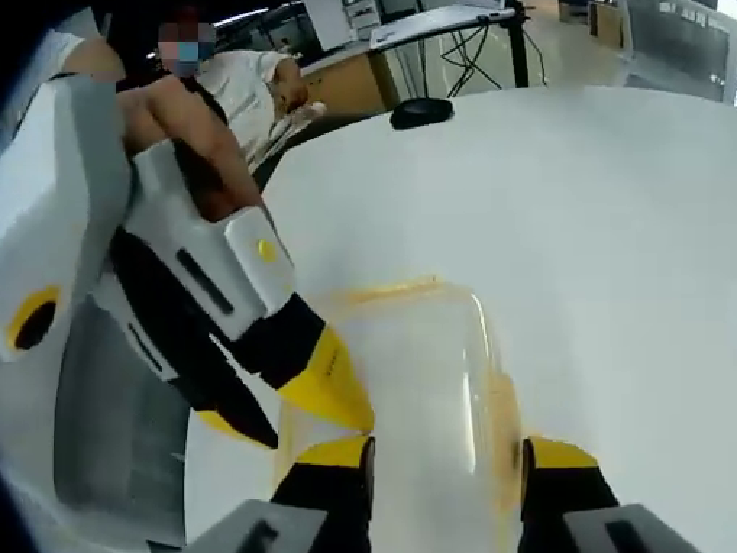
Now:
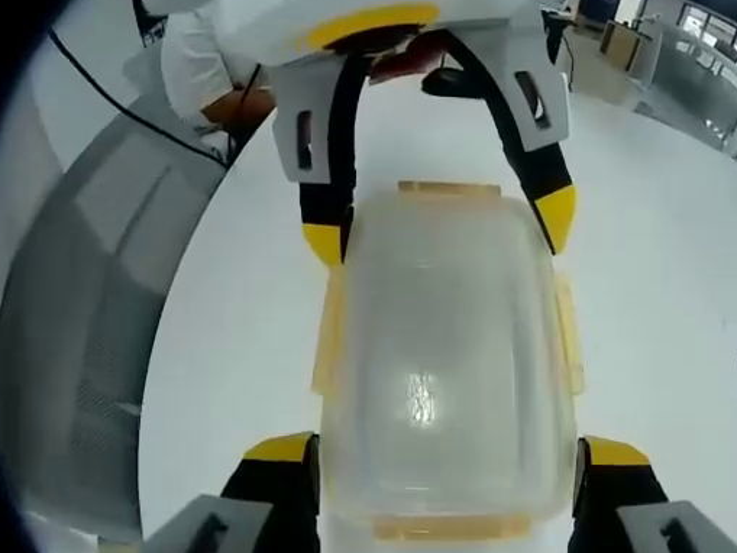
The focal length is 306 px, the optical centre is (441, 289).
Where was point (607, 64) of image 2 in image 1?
[601, 46]
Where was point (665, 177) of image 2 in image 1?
[643, 142]
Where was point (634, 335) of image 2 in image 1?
[605, 316]
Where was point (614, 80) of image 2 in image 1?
[608, 60]
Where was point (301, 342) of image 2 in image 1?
hidden
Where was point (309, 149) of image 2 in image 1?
moved
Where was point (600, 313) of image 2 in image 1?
[561, 300]
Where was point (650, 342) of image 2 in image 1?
[626, 321]
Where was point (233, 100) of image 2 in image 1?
hidden
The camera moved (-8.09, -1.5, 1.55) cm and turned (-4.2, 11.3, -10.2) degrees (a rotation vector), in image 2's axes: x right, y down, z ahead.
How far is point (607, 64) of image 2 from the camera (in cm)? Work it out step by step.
In image 1: (601, 46)
Lens distortion: too large to triangulate
Depth by eye ≈ 259.5 cm
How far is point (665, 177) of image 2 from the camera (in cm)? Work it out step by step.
In image 1: (643, 142)
Lens distortion: too large to triangulate
Depth by eye ≈ 33.0 cm
